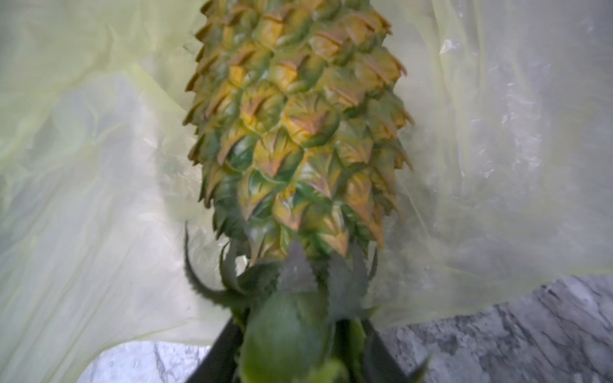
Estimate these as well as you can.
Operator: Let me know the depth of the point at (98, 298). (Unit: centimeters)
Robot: 14.0 cm
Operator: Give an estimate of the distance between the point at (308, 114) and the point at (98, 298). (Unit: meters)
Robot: 0.176 m
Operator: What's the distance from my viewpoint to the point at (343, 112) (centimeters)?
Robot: 7.4 cm
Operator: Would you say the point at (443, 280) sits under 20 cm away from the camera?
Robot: yes
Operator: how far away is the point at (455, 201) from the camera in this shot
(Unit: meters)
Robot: 0.147 m
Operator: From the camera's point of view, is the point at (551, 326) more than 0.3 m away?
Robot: no
